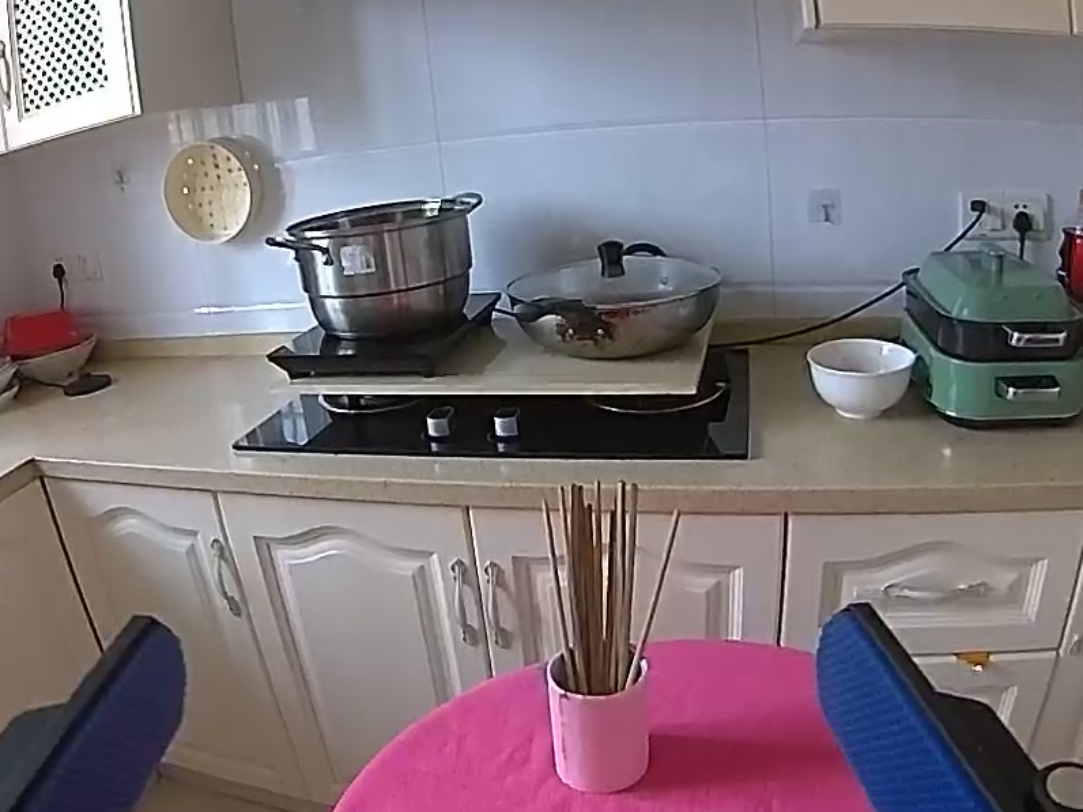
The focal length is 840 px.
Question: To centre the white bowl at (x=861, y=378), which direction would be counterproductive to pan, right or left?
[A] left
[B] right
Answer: [A] left

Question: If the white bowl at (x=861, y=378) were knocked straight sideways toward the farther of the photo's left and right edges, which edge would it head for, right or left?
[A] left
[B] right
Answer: [A] left

